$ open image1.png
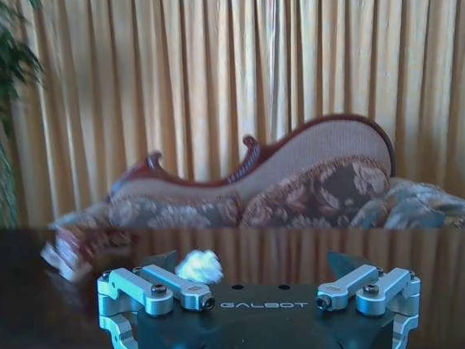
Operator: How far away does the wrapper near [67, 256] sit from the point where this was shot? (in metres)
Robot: 0.46 m
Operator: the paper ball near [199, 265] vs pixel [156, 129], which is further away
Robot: Pixel [156, 129]
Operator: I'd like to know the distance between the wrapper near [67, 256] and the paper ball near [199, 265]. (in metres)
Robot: 0.20 m
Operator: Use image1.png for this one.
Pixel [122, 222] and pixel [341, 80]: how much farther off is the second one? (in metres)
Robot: 0.64 m
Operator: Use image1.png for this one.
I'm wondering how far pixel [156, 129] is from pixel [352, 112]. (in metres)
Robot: 1.45 m
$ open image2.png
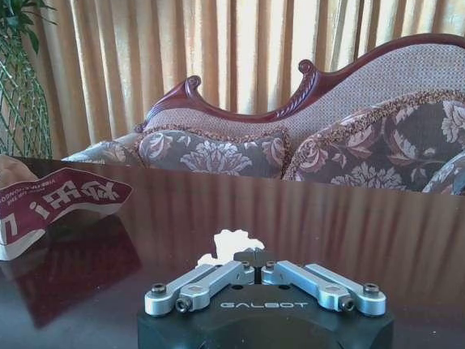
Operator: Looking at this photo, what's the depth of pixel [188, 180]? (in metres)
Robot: 0.43 m
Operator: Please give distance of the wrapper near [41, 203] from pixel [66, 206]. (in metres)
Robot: 0.03 m
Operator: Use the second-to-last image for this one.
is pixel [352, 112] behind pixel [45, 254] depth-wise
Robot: Yes
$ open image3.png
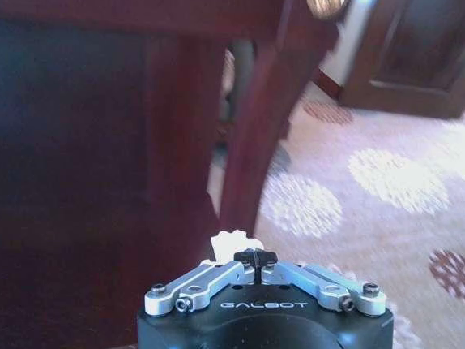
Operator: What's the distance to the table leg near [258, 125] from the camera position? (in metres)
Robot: 0.44 m
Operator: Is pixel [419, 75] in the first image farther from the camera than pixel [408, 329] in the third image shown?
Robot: Yes
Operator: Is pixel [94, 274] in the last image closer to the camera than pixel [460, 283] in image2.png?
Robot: No
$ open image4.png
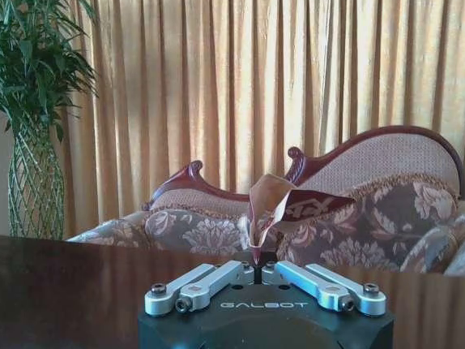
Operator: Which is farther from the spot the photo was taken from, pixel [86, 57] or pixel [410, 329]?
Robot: Pixel [86, 57]
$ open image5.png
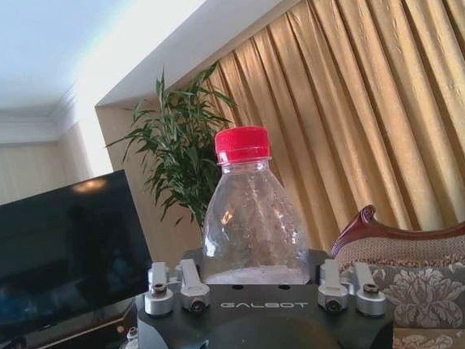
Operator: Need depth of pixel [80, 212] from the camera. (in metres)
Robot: 2.33 m
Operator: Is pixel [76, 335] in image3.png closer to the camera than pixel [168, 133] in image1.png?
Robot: Yes
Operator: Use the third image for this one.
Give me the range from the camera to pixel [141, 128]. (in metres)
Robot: 0.80 m
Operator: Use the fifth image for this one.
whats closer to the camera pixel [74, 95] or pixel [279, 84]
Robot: Pixel [279, 84]
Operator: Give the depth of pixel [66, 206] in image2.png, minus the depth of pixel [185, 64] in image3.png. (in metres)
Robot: -0.43 m
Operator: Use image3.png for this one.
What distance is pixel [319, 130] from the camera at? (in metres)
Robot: 1.63 m
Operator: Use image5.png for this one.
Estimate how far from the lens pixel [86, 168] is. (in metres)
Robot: 2.97 m
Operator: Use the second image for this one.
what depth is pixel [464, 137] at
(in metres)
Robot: 1.12 m
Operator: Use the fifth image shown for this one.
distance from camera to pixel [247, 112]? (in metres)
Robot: 2.70 m
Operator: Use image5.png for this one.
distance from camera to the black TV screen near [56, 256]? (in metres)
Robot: 2.23 m
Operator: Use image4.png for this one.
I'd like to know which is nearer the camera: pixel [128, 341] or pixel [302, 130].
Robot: Pixel [128, 341]
